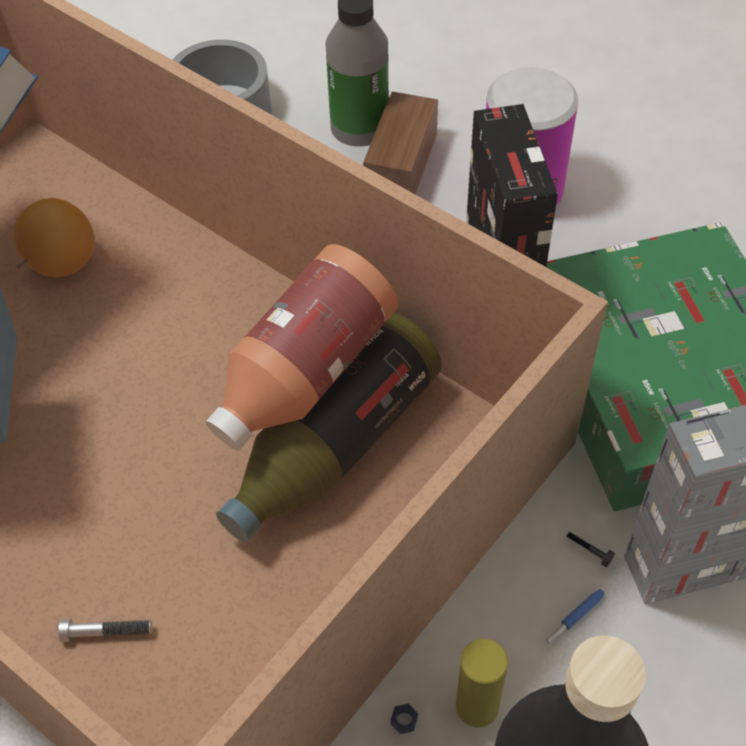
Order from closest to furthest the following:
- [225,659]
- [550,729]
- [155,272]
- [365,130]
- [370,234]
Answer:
[550,729] < [225,659] < [370,234] < [155,272] < [365,130]

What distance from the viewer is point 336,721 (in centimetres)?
74.2

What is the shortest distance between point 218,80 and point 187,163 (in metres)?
0.193

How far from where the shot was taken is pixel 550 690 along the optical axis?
566mm

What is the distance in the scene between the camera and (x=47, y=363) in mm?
937

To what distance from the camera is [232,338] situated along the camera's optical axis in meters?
0.949

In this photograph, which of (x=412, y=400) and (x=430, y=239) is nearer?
(x=430, y=239)

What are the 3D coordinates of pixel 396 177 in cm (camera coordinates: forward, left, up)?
(100.9, -2.0, 16.8)

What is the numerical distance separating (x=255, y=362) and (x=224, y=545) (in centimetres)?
14.7

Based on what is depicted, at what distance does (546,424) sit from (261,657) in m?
0.247

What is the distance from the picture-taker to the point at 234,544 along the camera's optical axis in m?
0.841

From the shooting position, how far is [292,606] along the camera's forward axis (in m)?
0.812

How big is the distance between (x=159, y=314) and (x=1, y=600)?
0.266 metres

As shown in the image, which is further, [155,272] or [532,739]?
[155,272]

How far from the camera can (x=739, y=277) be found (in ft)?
2.973

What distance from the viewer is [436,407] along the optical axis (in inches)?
35.67

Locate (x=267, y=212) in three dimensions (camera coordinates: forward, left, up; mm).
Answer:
(934, 84, 127)
